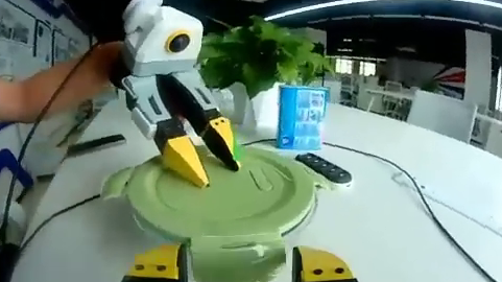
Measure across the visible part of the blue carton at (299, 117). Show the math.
Actual size ≈ 9.6 cm
Edges: (279, 116), (324, 119)
Size in pixels = √((324 − 279)² + (119 − 116)²) = 45 px
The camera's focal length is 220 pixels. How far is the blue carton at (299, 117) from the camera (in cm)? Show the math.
Depth = focal length × actual size ÷ size in pixels = 220 × 9.6 ÷ 45 = 46.9 cm
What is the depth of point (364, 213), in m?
0.25
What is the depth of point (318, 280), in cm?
7.1
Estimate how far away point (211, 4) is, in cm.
437.2
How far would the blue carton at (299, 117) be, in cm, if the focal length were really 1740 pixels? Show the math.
Depth = focal length × actual size ÷ size in pixels = 1740 × 9.6 ÷ 45 = 371.2 cm
